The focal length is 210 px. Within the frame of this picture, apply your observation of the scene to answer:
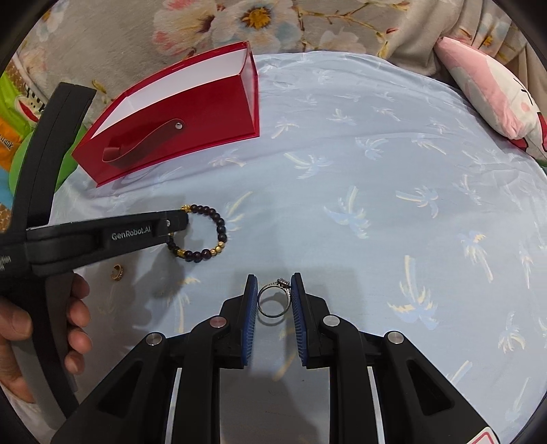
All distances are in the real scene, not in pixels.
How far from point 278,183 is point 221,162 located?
85 millimetres

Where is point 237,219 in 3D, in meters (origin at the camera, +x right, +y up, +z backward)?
(-0.033, 0.009, -0.185)

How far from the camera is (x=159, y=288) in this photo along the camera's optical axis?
15.7cm

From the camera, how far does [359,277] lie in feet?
0.455

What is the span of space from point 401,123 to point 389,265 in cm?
24.2

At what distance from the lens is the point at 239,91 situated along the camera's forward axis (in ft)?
0.667

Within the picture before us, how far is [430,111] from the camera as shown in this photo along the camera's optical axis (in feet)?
0.887

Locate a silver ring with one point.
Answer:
(274, 302)

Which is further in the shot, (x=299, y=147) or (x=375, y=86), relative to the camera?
(x=375, y=86)

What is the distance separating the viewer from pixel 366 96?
308 mm

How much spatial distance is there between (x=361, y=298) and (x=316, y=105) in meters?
0.298

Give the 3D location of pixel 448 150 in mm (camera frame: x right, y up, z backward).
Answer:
(241, 110, -204)

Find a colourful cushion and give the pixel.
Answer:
(9, 136)

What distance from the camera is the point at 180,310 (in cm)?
14.4

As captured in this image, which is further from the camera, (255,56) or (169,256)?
(255,56)

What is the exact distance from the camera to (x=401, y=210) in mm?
164

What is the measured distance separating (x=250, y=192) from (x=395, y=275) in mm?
146

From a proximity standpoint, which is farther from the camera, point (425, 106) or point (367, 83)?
point (367, 83)

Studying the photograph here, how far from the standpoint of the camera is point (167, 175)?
249 millimetres
